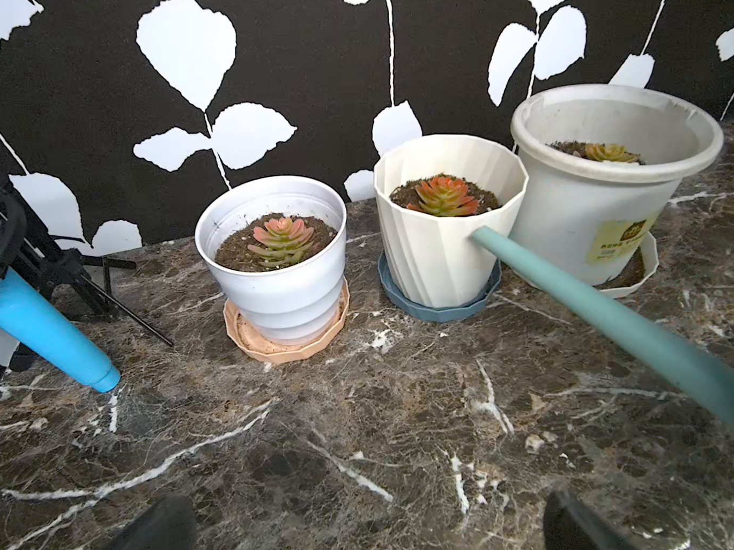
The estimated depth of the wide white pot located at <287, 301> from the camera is 299 millimetres.
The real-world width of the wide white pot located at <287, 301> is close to 123 millimetres.
